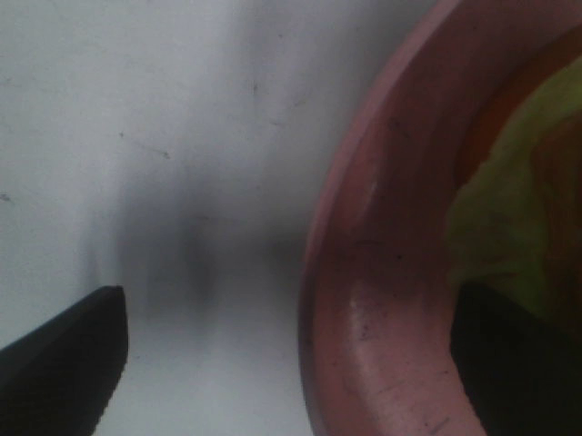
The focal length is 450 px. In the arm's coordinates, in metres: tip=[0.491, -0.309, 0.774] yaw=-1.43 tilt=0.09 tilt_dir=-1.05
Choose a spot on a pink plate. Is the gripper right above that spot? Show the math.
Pink plate: at (364, 272)
Going straight down, the gripper lands at: (285, 284)
Gap right in the picture ~ 0.021 m
Gap up in the picture ~ 0.010 m
Picture right, in the arm's axes = (cos(yaw), sin(yaw)) = (cos(-1.43), sin(-1.43)) = (0.140, -0.990)
Picture up, in the arm's axes = (-sin(yaw), cos(yaw)) = (0.990, 0.140)
Move = gap right * picture right + gap up * picture up = 0.021 * (0.140, -0.990) + 0.010 * (0.990, 0.140) = (0.013, -0.019) m
Goal = tip + move = (0.491, -0.309) + (0.013, -0.019) = (0.504, -0.328) m
Distance to move = sqrt(0.013**2 + (-0.019)**2) = 0.023 m
Lined up (within 0.02 m)? 0.023 >= 0.02, so no
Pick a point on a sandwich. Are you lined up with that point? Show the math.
Sandwich: at (509, 208)
Going straight down, the gripper lands at: (285, 284)
Gap right in the picture ~ 0.053 m
Gap up in the picture ~ 0.031 m
Picture right, in the arm's axes = (cos(yaw), sin(yaw)) = (cos(-1.43), sin(-1.43)) = (0.140, -0.990)
Picture up, in the arm's axes = (-sin(yaw), cos(yaw)) = (0.990, 0.140)
Move = gap right * picture right + gap up * picture up = 0.053 * (0.140, -0.990) + 0.031 * (0.990, 0.140) = (0.038, -0.048) m
Goal = tip + move = (0.491, -0.309) + (0.038, -0.048) = (0.529, -0.357) m
Distance to move = sqrt(0.038**2 + (-0.048)**2) = 0.061 m
Lined up (within 0.02 m)? 0.061 >= 0.02, so no
